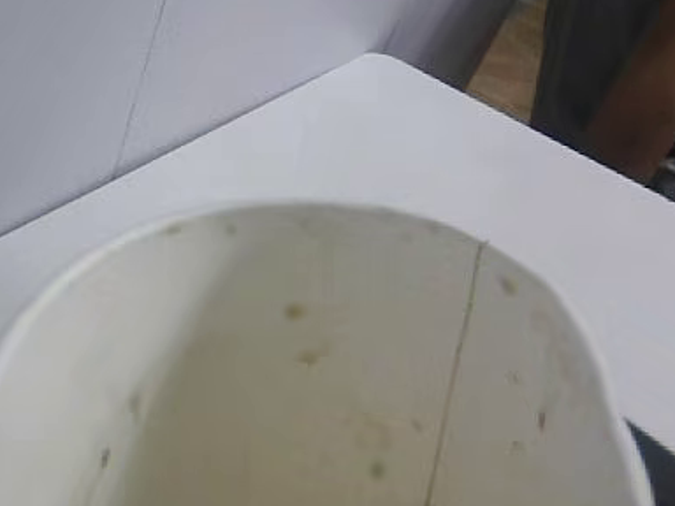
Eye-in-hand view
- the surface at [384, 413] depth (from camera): 15.8 cm
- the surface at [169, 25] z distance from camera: 49.0 cm
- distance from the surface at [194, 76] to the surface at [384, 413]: 42.3 cm
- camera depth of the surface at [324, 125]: 70.9 cm
